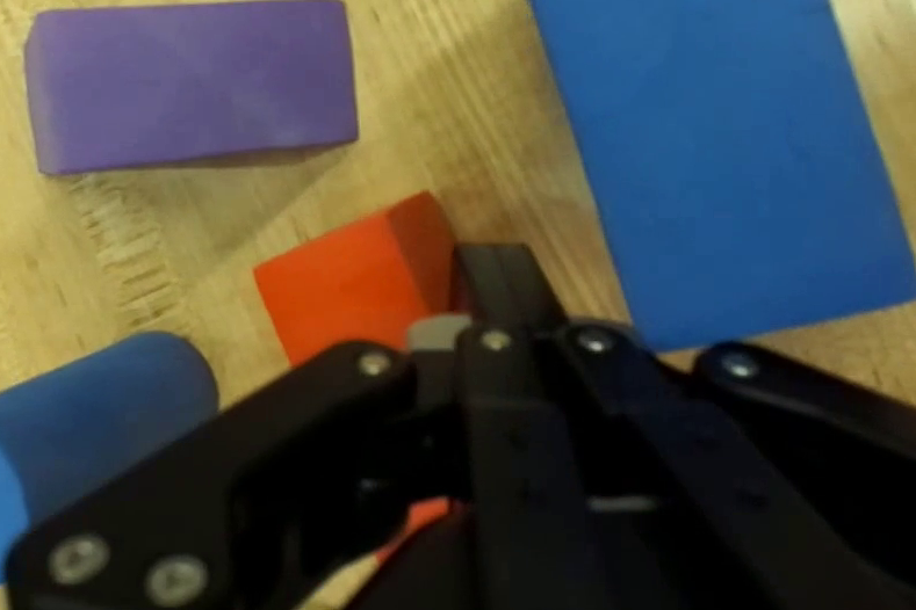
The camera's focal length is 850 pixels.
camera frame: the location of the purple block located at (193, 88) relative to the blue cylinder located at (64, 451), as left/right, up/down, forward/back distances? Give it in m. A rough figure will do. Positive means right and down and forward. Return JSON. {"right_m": 0.03, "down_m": -0.08, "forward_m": 0.01}
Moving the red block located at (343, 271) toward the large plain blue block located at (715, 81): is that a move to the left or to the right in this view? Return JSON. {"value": "right"}
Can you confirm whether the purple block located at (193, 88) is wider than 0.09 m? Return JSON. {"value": false}
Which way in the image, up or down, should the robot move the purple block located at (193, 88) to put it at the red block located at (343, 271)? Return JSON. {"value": "down"}
